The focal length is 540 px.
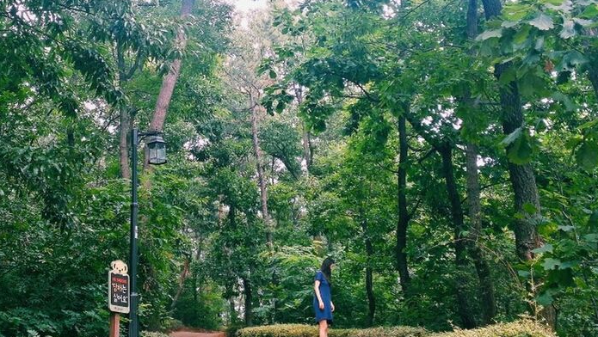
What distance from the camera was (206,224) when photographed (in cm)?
2465

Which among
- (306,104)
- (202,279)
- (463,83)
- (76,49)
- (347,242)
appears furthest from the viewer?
(202,279)

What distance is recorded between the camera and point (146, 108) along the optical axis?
1727 cm

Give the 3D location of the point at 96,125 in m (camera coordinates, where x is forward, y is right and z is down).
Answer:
(19.25, -7.38, -1.58)

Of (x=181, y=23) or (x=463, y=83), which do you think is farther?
(x=181, y=23)

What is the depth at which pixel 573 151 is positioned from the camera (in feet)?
14.8

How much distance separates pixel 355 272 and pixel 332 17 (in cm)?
787

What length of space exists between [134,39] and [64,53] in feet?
4.29

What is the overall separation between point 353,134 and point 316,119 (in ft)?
15.1

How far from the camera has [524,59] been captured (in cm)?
398

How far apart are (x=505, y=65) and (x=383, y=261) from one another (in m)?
7.86

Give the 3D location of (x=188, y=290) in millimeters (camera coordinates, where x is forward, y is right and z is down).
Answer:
(31506, -6401, 7035)

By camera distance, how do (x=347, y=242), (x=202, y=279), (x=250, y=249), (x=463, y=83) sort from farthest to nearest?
(x=202, y=279) → (x=250, y=249) → (x=347, y=242) → (x=463, y=83)

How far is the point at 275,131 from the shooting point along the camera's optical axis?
81.8 ft

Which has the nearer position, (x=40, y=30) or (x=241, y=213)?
(x=40, y=30)

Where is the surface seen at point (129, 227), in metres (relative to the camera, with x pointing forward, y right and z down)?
(10.38, -3.29, 1.14)

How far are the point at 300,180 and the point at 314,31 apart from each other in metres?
12.6

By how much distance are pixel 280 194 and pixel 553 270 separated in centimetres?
1802

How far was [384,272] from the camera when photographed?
15093 mm

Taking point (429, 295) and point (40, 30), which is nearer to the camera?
point (40, 30)

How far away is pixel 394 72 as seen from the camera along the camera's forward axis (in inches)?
368

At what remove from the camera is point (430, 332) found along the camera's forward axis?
818cm

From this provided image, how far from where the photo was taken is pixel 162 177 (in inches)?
478
